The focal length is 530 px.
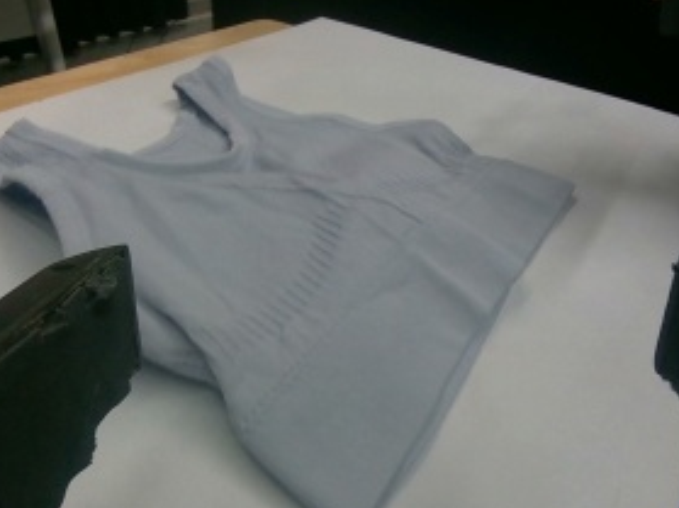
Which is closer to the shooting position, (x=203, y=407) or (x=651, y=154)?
(x=203, y=407)

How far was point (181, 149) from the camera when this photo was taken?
0.39m

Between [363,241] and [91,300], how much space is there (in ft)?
0.67

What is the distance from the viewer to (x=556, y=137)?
1.529ft

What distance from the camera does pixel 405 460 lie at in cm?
21.0

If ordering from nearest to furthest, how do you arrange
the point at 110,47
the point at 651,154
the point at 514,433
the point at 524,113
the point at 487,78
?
the point at 514,433 → the point at 651,154 → the point at 524,113 → the point at 487,78 → the point at 110,47

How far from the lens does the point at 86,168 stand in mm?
284

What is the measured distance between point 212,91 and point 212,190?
0.599ft

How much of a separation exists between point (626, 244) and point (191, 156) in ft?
1.00

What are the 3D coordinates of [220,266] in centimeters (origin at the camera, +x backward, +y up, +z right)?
(-25.0, -0.6, -5.6)

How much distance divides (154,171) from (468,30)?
32.25 inches

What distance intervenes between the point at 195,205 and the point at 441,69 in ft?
1.36

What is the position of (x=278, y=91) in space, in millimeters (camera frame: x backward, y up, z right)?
(-505, 156, -58)

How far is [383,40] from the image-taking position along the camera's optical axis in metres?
0.67

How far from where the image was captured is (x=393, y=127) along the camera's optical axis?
427 millimetres

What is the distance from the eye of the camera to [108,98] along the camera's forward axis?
45.9cm

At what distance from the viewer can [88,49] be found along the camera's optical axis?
2.04 m

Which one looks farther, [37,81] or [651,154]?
[37,81]

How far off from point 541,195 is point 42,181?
311 millimetres

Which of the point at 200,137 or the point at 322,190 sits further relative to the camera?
the point at 200,137

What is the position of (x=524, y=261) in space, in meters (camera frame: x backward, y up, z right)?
(-0.310, -0.004, 0.109)

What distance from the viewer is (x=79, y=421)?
71 millimetres

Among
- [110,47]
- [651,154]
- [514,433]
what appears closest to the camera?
[514,433]
